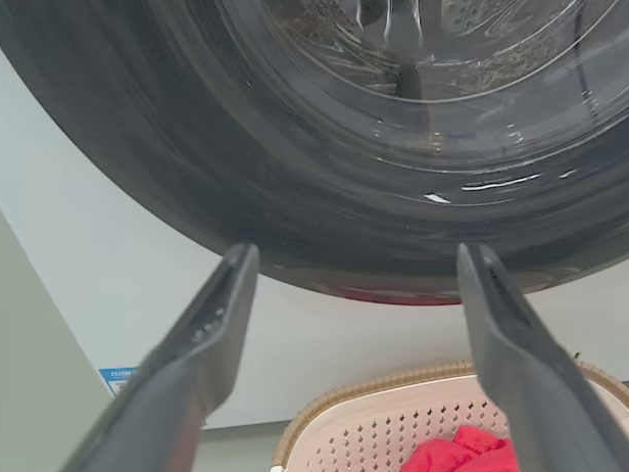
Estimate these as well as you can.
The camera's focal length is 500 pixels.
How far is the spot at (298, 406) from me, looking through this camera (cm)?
50.4 centimetres, roughly.
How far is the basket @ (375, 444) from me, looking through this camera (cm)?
43.1 centimetres, roughly.
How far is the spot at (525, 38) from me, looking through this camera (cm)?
31.5 centimetres, roughly.
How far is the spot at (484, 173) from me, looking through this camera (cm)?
32.6 centimetres, roughly.
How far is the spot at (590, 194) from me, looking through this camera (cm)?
32.7 centimetres, roughly.
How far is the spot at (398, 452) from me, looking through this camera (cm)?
44.2 centimetres, roughly.
